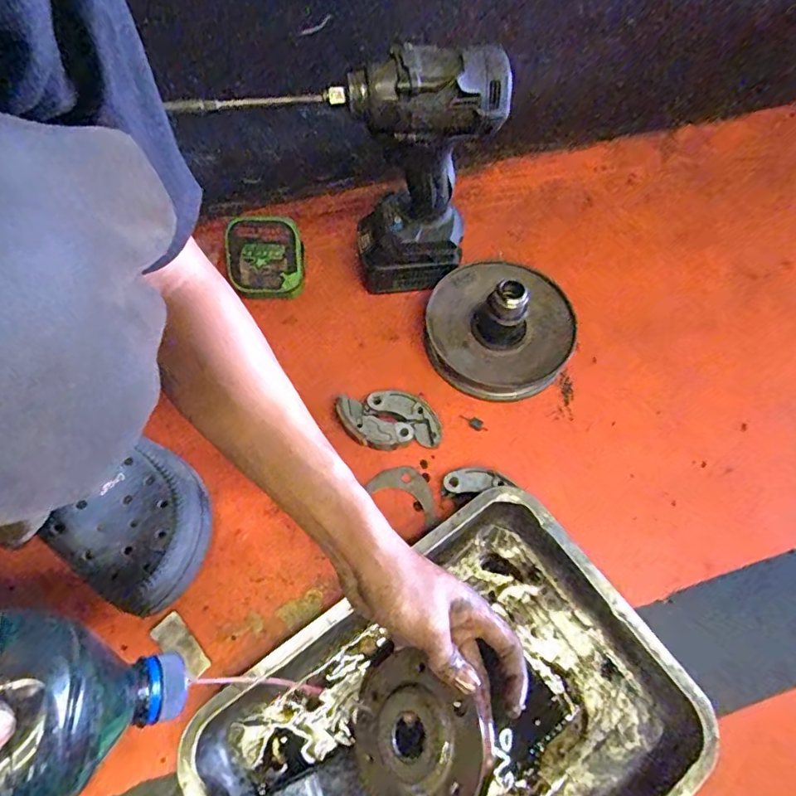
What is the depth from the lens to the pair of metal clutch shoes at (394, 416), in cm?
52.6
